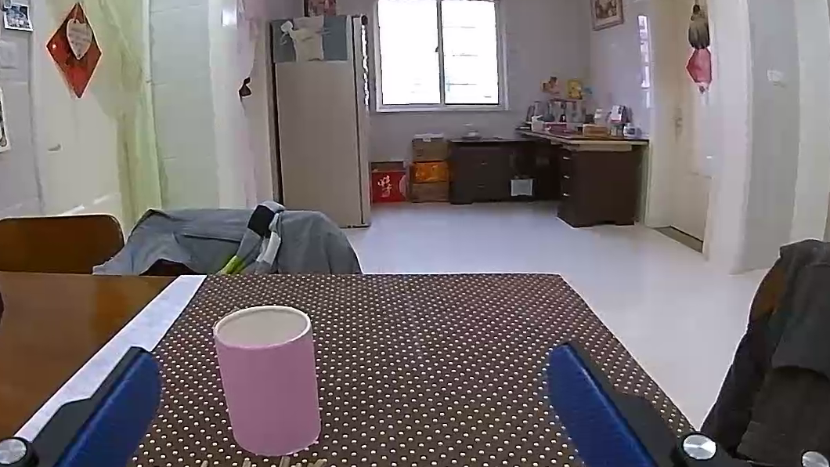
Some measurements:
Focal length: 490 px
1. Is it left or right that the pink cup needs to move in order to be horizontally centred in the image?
Right.
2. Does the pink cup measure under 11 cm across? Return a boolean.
True
